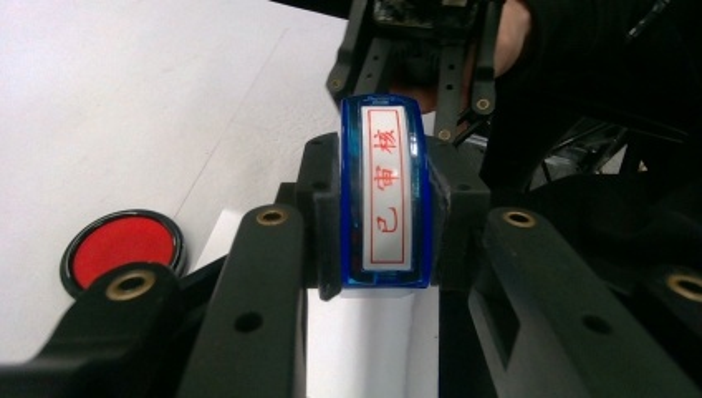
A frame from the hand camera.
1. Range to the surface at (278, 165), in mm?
308 mm
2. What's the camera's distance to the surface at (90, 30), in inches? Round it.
15 in
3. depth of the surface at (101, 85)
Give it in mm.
329 mm
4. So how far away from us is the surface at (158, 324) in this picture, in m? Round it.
0.06 m
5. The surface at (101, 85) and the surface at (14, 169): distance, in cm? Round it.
11 cm
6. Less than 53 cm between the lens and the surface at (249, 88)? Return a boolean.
True
